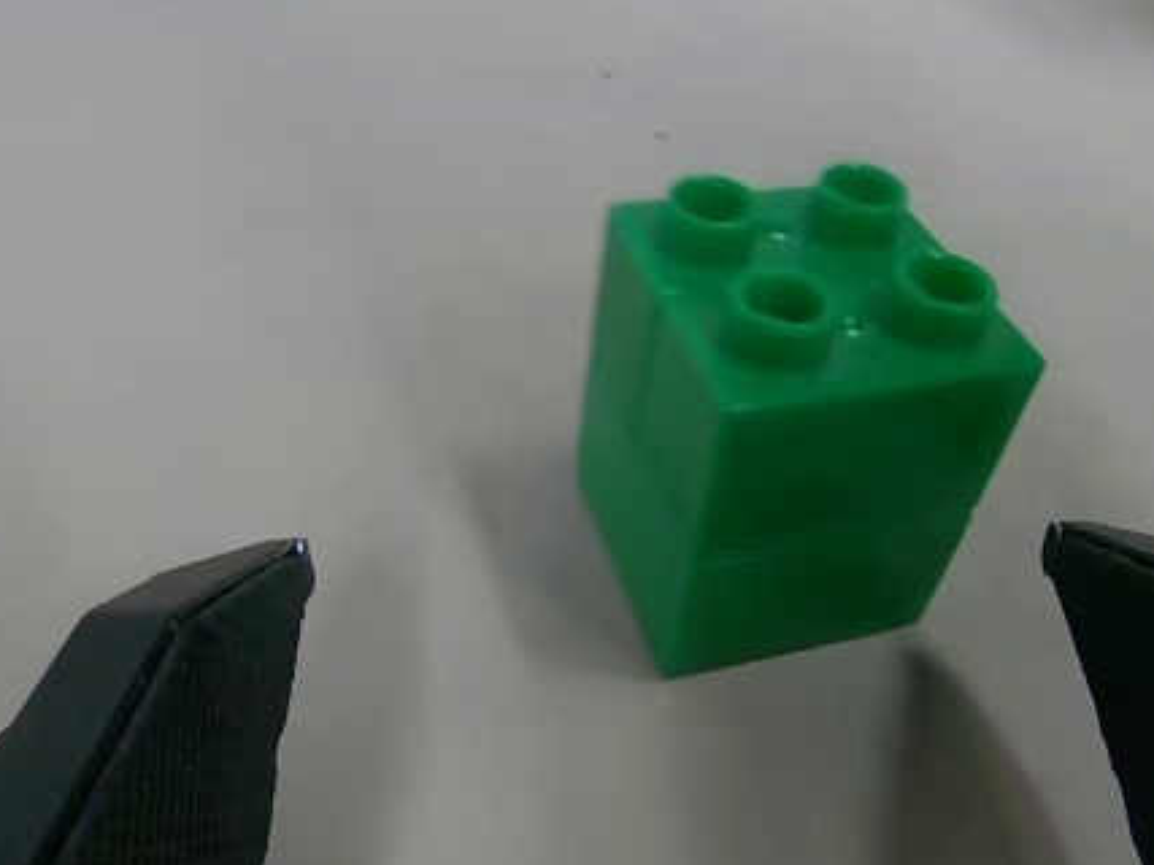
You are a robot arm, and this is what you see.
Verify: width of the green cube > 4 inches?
nope
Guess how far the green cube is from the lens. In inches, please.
3.6 inches.
